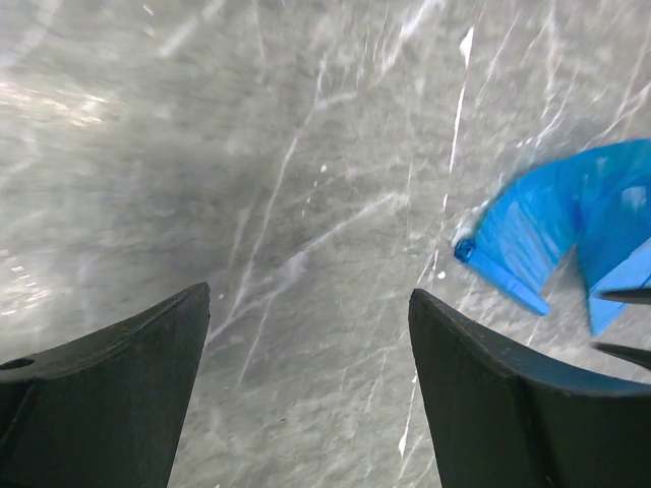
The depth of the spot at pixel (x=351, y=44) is 9.1 inches.
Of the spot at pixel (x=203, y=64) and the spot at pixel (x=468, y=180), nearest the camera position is the spot at pixel (x=203, y=64).
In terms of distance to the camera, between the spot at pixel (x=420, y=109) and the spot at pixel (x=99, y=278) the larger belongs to the spot at pixel (x=420, y=109).
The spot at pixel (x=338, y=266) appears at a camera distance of 10.1 inches.
